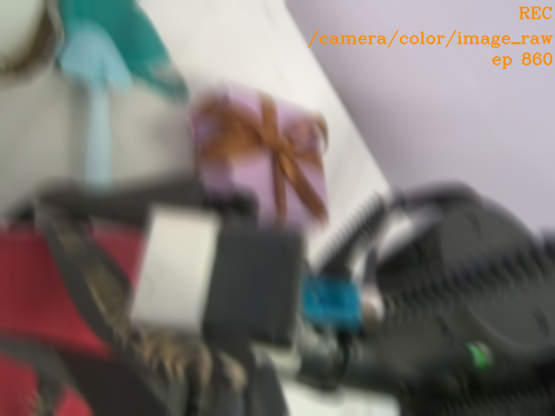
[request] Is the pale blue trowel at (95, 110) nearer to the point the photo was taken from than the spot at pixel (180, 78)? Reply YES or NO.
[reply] YES
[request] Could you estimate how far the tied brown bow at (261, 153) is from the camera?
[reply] 42.4 centimeters
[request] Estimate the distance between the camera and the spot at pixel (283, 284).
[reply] 11.1 centimeters
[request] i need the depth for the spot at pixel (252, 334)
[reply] 10.6 centimeters
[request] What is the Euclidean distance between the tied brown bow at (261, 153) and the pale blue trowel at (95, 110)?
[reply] 17.0 centimeters
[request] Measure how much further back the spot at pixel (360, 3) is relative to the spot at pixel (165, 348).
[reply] 55.7 centimeters
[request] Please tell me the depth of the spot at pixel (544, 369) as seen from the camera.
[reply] 17.3 centimeters
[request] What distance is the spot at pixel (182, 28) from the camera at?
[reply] 52.1 centimeters
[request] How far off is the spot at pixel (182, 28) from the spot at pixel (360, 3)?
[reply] 32.2 centimeters
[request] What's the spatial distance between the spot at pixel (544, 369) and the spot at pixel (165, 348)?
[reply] 14.9 centimeters
